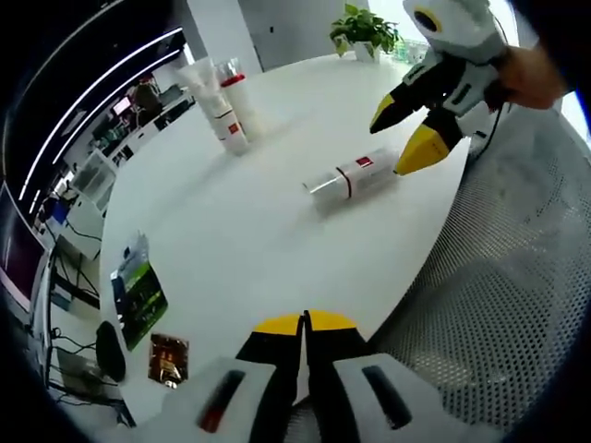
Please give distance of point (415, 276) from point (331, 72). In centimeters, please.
78.1 cm
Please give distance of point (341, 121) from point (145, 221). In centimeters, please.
40.7 cm
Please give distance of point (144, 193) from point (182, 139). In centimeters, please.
22.8 cm
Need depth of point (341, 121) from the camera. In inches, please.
12.4 in
